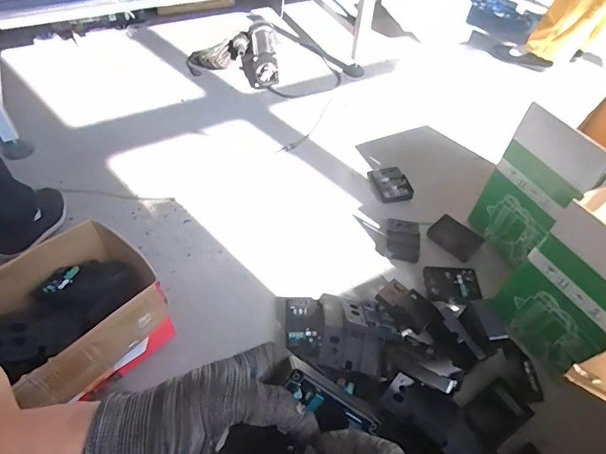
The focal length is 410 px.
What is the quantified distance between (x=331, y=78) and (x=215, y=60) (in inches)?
16.46

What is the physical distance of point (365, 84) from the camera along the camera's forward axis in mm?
1508

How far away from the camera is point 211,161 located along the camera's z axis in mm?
1251

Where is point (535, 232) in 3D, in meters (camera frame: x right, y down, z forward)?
(0.527, 0.012, 0.937)

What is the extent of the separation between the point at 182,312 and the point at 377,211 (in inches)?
22.99

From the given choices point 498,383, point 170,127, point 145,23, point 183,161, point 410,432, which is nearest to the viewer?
point 410,432

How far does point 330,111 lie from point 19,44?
3.767 feet

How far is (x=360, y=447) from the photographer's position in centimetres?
25.7

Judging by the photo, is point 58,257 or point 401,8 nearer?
point 58,257

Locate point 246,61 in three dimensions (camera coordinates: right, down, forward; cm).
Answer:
(-20.1, -58.8, 146.7)

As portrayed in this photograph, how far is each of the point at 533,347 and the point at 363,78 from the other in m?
1.063

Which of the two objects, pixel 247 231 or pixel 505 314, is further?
pixel 247 231

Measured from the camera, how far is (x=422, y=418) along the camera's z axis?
0.746m

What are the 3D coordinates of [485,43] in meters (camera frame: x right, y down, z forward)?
(0.721, -0.725, 1.634)

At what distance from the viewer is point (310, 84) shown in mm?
1441

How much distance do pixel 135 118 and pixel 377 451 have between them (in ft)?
4.290

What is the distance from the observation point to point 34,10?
4.421 feet

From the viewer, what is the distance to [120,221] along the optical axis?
1.059 m

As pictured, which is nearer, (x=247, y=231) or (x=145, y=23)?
(x=247, y=231)

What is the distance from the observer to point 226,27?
68.57 inches

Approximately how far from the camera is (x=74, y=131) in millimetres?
1236

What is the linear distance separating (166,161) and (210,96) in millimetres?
336

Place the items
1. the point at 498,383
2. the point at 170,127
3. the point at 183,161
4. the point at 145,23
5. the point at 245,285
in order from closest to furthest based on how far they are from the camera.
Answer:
the point at 498,383, the point at 245,285, the point at 183,161, the point at 170,127, the point at 145,23
